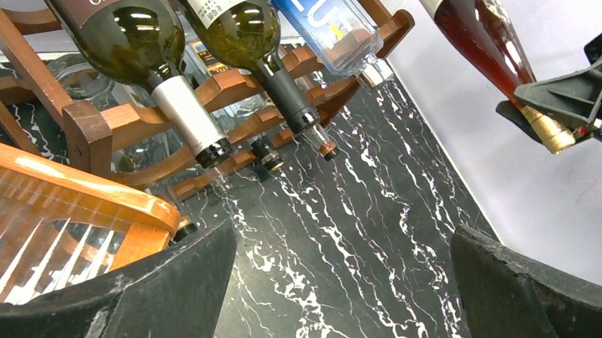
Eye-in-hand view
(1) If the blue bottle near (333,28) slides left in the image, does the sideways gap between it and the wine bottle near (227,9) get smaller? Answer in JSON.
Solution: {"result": "yes"}
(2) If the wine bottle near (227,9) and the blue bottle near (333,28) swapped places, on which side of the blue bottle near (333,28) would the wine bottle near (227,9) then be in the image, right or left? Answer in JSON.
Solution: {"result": "right"}
